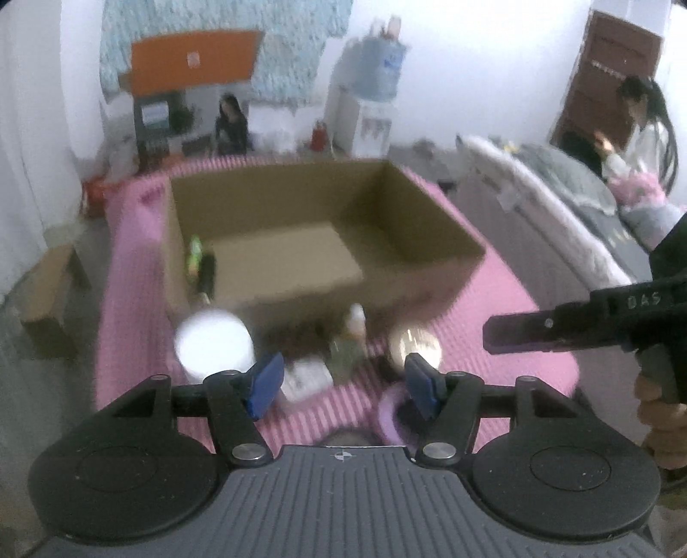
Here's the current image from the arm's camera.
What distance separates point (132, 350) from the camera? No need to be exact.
27 cm
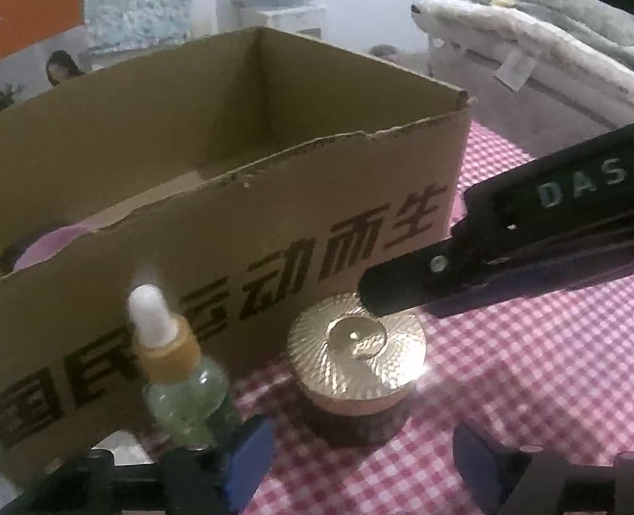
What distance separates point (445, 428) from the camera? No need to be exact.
19 cm
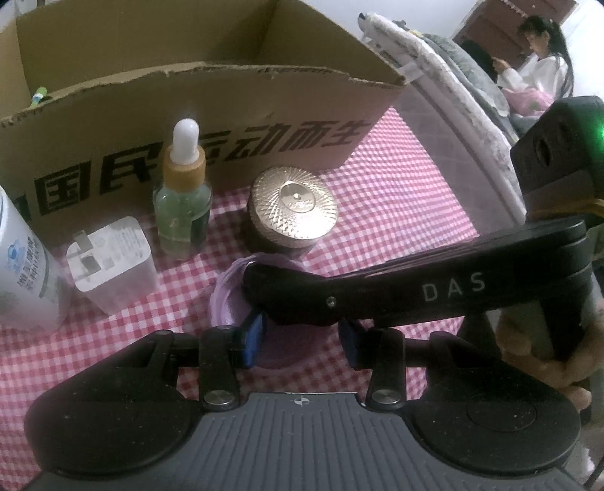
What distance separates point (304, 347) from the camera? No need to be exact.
15 cm
